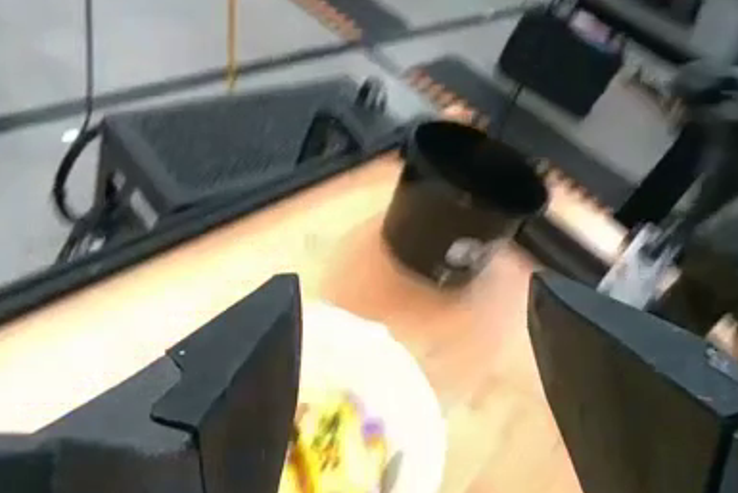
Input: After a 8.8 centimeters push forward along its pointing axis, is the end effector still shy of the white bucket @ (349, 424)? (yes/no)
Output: Yes
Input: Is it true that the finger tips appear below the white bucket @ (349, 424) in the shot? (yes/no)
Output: No
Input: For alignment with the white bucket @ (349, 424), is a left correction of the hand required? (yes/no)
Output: Yes
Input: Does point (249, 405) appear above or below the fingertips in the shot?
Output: Below
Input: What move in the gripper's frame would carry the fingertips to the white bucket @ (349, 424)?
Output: Left: 1.3 centimeters, down: 20.2 centimeters, forward: 21.3 centimeters
